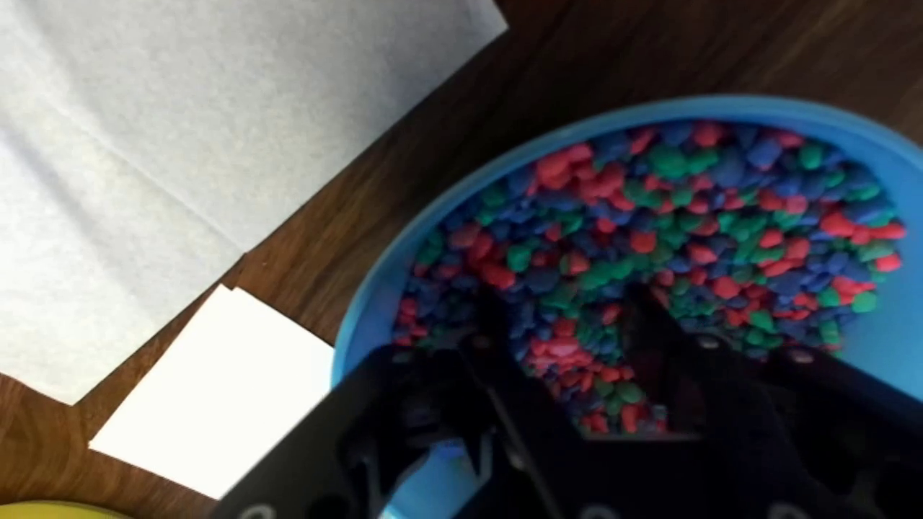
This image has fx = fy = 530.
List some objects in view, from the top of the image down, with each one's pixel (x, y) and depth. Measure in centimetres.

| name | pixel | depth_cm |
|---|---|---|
| white paper sheet | [147, 146] | 16.6 |
| colorful gravel | [766, 238] | 14.4 |
| blue bowl | [885, 343] | 15.9 |
| white paper sheet | [241, 375] | 22.3 |

